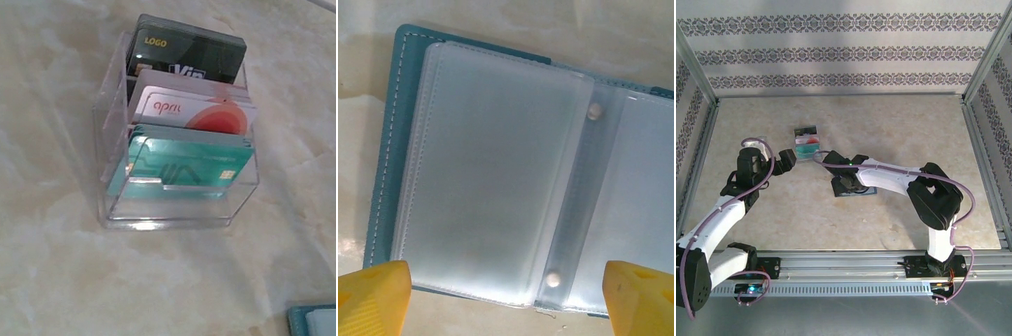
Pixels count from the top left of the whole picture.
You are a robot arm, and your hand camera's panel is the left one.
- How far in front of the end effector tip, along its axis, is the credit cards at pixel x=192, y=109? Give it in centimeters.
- About 16.4 cm
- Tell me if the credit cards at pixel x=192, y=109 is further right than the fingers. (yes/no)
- Yes
